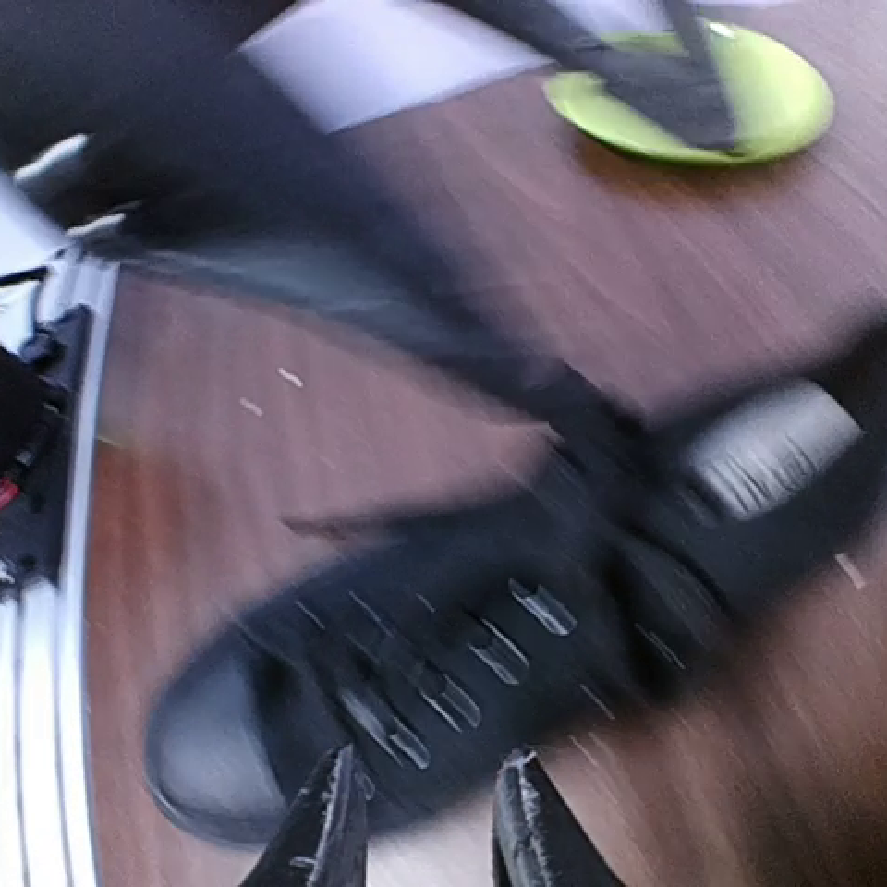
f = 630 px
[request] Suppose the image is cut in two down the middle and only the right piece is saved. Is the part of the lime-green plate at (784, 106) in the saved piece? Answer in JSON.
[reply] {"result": "yes"}
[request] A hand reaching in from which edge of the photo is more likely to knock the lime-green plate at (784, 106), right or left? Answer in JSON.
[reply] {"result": "right"}
